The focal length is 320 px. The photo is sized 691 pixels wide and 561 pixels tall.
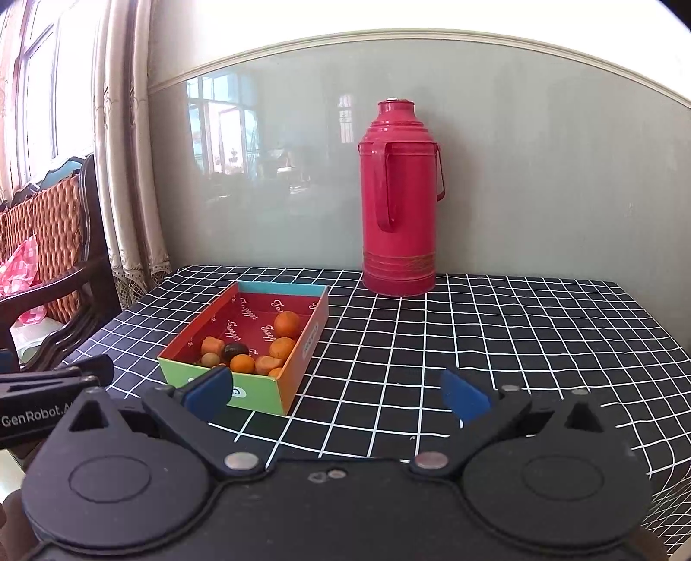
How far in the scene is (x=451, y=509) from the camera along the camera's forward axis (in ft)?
0.14

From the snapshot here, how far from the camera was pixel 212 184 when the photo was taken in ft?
2.40

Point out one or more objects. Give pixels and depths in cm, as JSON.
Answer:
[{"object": "tall red thermos", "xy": [400, 199], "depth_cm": 50.8}, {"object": "shallow cardboard box", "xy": [302, 345], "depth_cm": 37.9}]

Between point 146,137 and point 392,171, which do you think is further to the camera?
point 146,137

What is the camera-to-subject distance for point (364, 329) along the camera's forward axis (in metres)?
0.49

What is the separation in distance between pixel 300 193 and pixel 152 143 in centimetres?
47.6

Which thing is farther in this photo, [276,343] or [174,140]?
[174,140]

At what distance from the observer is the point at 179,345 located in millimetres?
378

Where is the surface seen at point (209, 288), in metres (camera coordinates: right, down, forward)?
(-0.276, -0.010, 0.652)

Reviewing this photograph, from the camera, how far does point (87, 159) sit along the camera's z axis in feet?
2.19

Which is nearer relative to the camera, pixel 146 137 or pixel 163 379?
pixel 163 379

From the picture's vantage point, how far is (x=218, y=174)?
71.8 cm

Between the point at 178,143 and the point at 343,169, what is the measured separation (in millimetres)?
453

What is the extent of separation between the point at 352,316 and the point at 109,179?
2.236ft

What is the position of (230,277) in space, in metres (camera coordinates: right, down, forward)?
(-0.246, -0.037, 0.709)

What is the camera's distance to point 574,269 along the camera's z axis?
60.1cm

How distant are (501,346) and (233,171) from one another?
675 millimetres

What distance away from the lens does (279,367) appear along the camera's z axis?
1.237 ft
